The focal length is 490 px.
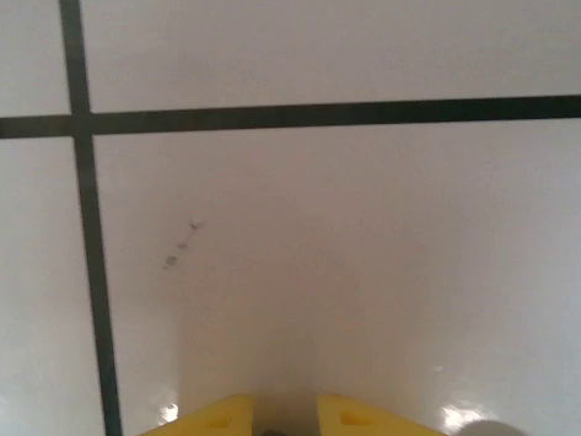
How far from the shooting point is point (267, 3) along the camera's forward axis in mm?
83

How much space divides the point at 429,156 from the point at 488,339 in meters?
0.036

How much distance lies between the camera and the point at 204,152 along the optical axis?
0.286ft

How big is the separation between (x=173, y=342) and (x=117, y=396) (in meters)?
0.017

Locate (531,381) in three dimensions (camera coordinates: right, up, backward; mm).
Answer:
(46, -31, -91)

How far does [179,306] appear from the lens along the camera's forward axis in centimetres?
9.1

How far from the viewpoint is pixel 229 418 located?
0.079 metres

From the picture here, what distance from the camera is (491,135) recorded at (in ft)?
0.280

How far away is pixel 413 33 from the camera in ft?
0.274

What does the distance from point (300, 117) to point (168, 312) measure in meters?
0.044

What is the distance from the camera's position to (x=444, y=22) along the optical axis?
0.273 ft

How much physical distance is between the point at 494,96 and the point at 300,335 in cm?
5.5

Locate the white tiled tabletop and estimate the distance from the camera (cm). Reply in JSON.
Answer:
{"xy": [375, 249], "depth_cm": 8.9}

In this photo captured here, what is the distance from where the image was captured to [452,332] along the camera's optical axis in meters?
0.090

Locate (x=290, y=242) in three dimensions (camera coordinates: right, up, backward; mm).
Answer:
(0, -5, -89)
